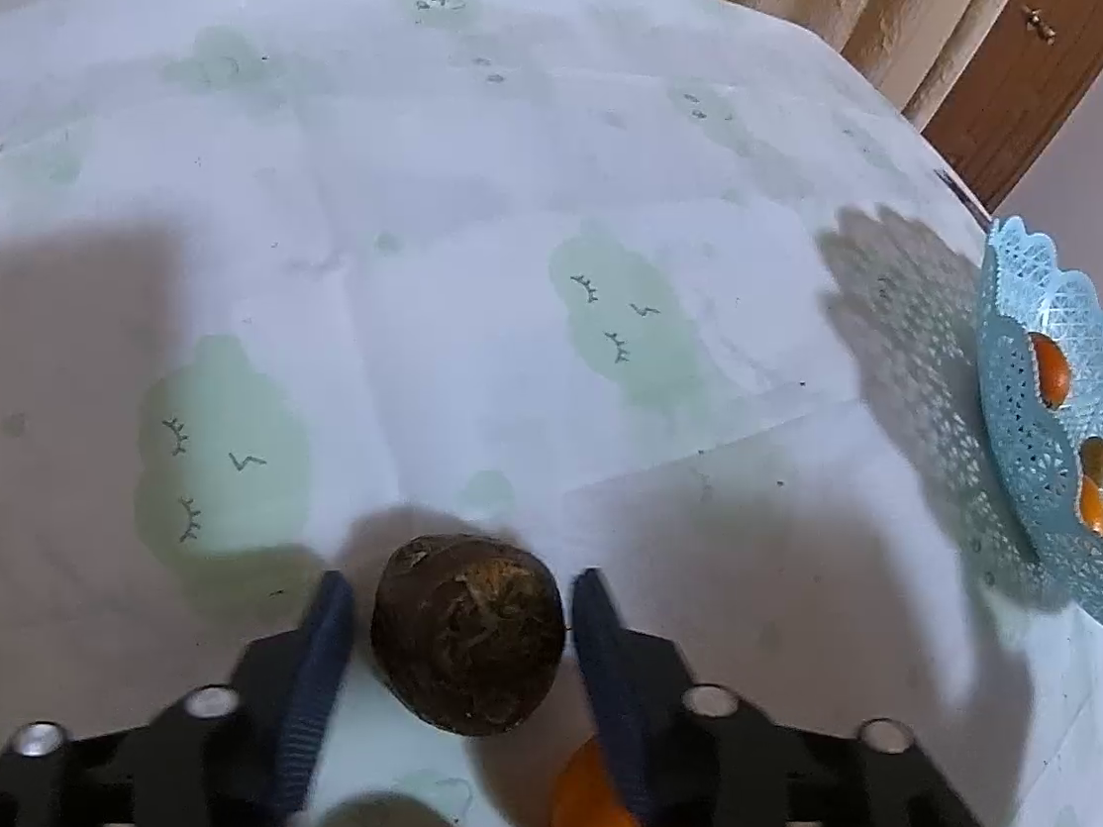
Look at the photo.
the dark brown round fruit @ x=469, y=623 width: 37 millimeters
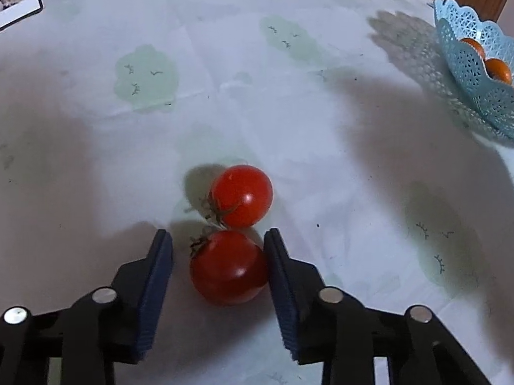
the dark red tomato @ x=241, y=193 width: 26 millimeters
